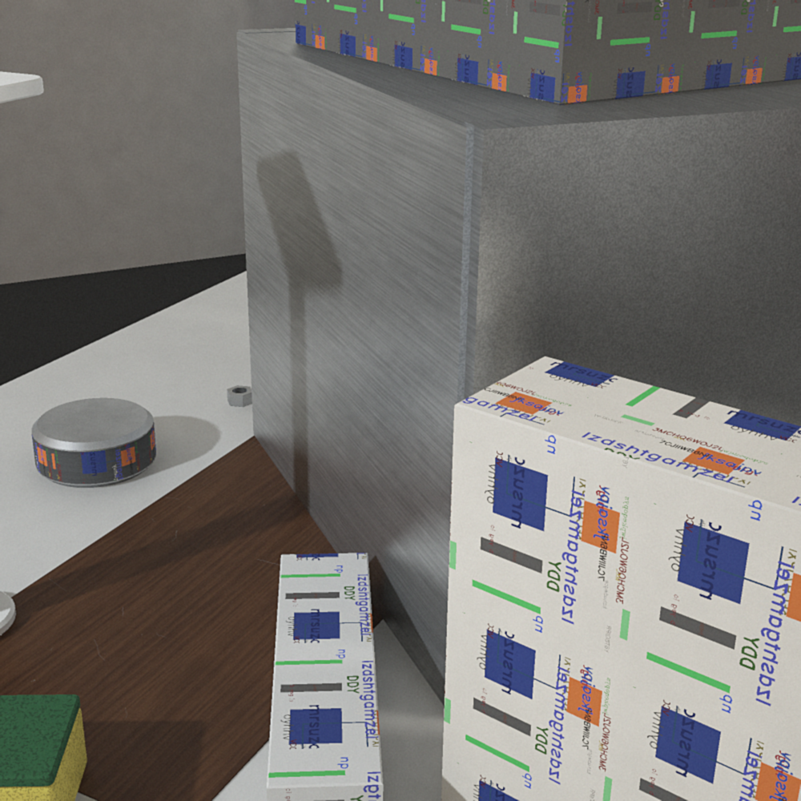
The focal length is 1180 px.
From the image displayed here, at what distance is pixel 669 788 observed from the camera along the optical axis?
0.448m

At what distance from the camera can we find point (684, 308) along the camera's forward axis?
55.2 centimetres

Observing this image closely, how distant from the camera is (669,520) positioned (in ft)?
1.345

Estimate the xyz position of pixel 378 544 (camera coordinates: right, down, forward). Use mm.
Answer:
(-12, 81, 665)

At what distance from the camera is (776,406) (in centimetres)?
59.9

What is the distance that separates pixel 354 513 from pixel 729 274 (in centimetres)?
26.4

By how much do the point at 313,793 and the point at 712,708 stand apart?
0.573ft

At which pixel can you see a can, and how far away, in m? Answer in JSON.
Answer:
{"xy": [94, 442], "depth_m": 0.807}

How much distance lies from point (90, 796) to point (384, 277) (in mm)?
284

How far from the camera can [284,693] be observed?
1.808 feet

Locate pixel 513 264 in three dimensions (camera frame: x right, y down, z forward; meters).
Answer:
(0.048, -0.058, 0.507)

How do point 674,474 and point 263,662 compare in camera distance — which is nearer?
point 674,474

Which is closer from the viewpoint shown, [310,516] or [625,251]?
[625,251]

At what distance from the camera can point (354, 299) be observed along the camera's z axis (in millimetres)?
642

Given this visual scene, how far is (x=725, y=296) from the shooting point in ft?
1.835

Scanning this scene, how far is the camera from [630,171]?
512mm

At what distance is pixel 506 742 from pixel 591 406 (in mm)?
150

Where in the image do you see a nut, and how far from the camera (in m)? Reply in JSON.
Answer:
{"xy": [239, 396], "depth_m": 0.946}

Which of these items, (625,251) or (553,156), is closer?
(553,156)
